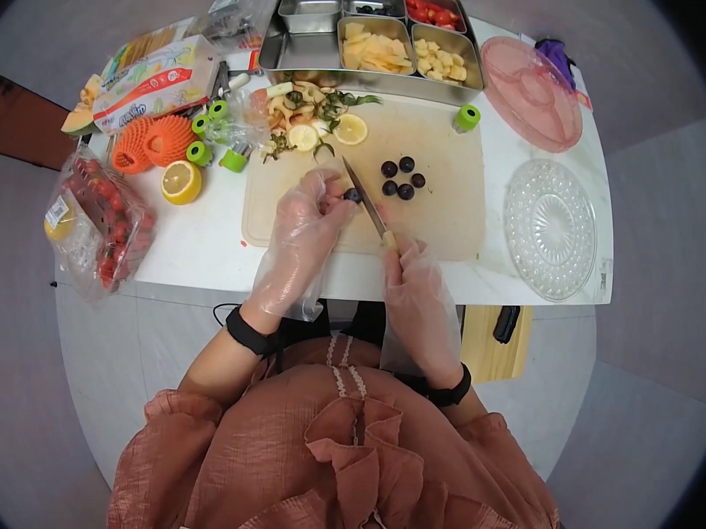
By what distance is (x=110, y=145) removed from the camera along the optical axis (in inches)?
12.11

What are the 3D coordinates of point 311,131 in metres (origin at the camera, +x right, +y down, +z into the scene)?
(-0.053, -0.179, 0.332)

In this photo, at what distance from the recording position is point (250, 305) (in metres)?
0.281

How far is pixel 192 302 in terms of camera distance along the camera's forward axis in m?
1.019

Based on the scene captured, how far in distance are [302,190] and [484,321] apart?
0.609m

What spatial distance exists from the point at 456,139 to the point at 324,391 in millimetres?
373

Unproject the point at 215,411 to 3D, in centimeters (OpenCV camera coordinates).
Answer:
(-14.8, 16.2, 24.0)

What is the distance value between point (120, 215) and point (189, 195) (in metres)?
0.122

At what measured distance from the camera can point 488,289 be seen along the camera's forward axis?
0.356m

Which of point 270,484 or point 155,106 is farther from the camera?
point 155,106

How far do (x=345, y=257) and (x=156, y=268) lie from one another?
0.975 feet

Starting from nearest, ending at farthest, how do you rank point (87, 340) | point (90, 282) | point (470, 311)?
1. point (90, 282)
2. point (470, 311)
3. point (87, 340)

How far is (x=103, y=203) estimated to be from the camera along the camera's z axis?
240mm

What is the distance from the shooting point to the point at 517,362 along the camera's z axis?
26.19 inches

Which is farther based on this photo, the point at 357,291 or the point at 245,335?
the point at 357,291

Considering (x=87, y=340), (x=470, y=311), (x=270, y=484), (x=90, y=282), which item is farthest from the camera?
(x=87, y=340)

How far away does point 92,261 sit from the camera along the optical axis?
0.798ft

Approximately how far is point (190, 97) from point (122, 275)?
288mm

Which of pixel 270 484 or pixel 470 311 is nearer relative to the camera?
pixel 270 484

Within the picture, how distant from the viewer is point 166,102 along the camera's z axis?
27.5cm

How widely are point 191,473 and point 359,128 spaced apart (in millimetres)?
426

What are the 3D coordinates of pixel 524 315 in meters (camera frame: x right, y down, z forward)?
(0.498, 0.143, 0.661)

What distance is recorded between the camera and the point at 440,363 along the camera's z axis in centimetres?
28.3
